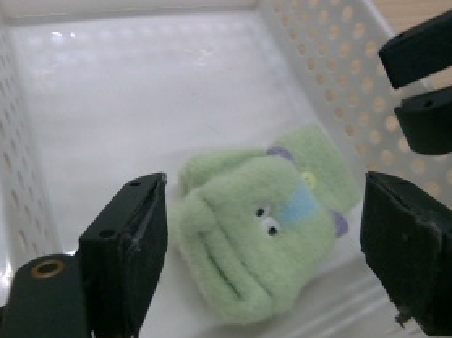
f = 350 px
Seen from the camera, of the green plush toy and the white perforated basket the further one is the white perforated basket.
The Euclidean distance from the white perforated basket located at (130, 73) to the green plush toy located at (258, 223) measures 5.7 in.
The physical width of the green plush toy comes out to 3.0 in.
